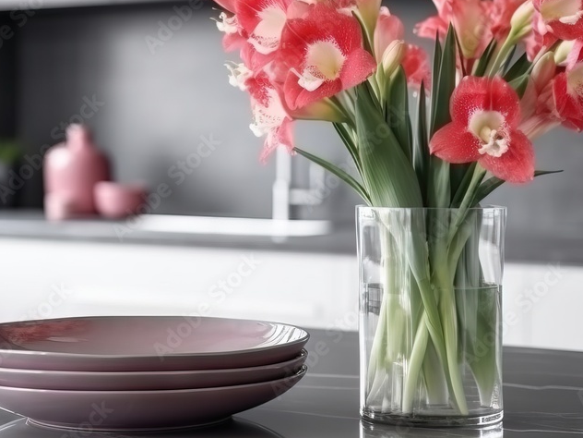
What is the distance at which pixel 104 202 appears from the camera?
3.25 metres

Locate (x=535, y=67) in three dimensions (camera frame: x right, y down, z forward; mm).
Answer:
(198, -123, 834)

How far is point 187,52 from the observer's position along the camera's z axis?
11.4ft

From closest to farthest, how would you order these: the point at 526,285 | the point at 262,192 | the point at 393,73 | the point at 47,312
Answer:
1. the point at 393,73
2. the point at 526,285
3. the point at 47,312
4. the point at 262,192

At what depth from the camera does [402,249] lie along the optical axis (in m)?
0.85

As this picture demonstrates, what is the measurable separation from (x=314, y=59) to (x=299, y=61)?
0.04 ft

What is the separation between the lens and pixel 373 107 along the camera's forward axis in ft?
2.83

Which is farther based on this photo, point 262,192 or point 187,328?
point 262,192

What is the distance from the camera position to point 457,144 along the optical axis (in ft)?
2.62

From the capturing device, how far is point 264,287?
2.59 meters

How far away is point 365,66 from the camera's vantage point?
0.79 meters

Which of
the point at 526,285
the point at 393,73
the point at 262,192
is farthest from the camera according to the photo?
the point at 262,192

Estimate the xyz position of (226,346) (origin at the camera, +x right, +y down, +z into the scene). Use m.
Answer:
(-0.06, 0.12, 0.99)

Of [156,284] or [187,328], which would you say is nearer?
[187,328]

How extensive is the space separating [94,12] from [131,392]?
2.94 meters

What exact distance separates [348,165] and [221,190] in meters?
0.45

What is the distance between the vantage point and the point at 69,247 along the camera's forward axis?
283 cm

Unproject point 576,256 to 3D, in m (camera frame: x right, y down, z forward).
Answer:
(0.63, 0.08, 2.29)

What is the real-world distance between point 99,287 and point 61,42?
1262mm

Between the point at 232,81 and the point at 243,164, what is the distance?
254 centimetres

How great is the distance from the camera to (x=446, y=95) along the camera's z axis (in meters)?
0.89

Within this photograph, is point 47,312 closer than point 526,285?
No

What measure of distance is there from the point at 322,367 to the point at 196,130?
2375mm
